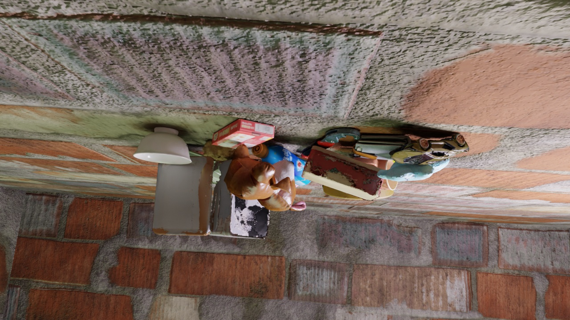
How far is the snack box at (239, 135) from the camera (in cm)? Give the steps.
Opposite edges: (213, 133), (274, 133)
True size ≈ 12.2 cm
Size in the image = 274 - 213 = 61 px
Focal length ≈ 410 px
Distance from the camera = focal length · true size / size in the image = 410 · 12.2 / 61 = 82.0 cm
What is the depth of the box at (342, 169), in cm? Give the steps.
Opposite edges: (307, 160), (381, 186)
True size ≈ 16.9 cm
Size in the image = √((381 - 307)² + (186 - 160)²) = 78 px
Distance from the camera = focal length · true size / size in the image = 410 · 16.9 / 78 = 88.8 cm
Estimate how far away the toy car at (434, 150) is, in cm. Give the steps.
Opposite edges: (391, 158), (466, 141)
True size ≈ 13.9 cm
Size in the image = √((466 - 391)² + (158 - 141)²) = 77 px
Distance from the camera = focal length · true size / size in the image = 410 · 13.9 / 77 = 74.0 cm
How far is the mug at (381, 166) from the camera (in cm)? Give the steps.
Opposite edges: (357, 157), (395, 190)
True size ≈ 11.7 cm
Size in the image = √((395 - 357)² + (190 - 157)²) = 50 px
Distance from the camera = focal length · true size / size in the image = 410 · 11.7 / 50 = 95.9 cm
